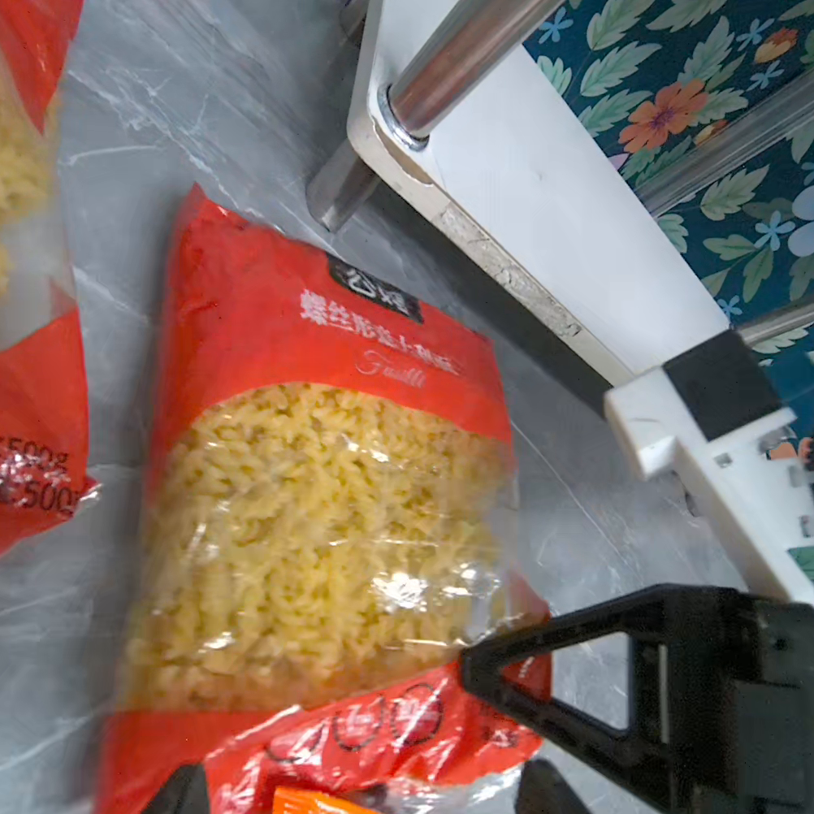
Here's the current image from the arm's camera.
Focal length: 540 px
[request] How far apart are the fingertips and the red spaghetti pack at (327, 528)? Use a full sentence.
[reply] The red spaghetti pack at (327, 528) is located 10.1 cm from the end effector's fingertips.
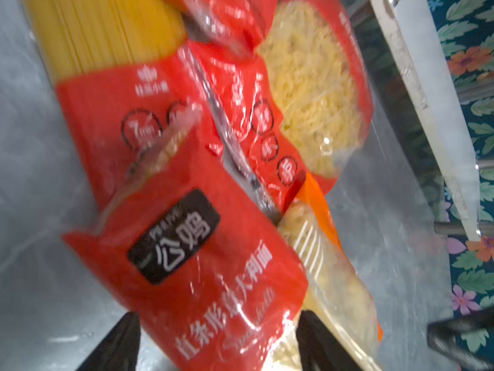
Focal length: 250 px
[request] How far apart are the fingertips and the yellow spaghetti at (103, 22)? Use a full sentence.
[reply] The yellow spaghetti at (103, 22) is located 14.4 cm from the end effector's fingertips.
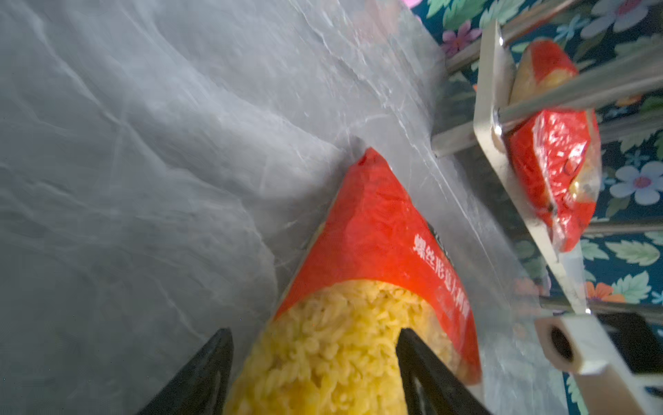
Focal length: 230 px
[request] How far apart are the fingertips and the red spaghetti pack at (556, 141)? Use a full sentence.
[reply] The red spaghetti pack at (556, 141) is located 25.7 cm from the end effector's fingertips.
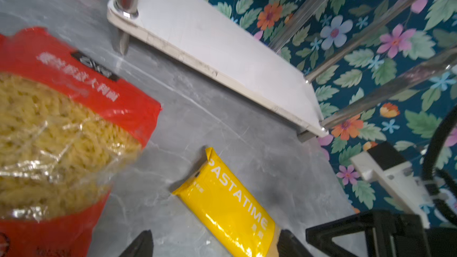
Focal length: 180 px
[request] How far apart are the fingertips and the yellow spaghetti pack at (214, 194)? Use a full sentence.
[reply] The yellow spaghetti pack at (214, 194) is located 15.5 cm from the end effector's fingertips.
